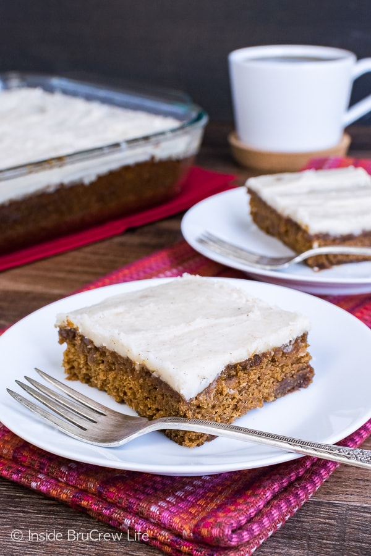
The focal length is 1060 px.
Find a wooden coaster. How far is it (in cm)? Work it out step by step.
Location: (281, 158)
Edge pixels: (233, 157), (347, 152)
Apparent size = sqrt((347 - 233)**2 + (157 - 152)**2) = 114 px
Actual size ~ 8.7 cm
Distance from the camera = focal length * actual size / apparent size = 1060 * 8.7 / 114 = 80.9 cm
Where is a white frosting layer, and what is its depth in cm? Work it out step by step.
Location: (187, 328)
Edge pixels: (57, 323), (307, 328)
Apparent size = sqrt((307 - 57)**2 + (328 - 323)**2) = 250 px
Actual size ~ 10.6 cm
Distance from the camera = focal length * actual size / apparent size = 1060 * 10.6 / 250 = 44.9 cm
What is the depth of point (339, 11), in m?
0.935
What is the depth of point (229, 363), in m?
0.425
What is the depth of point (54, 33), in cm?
107.9
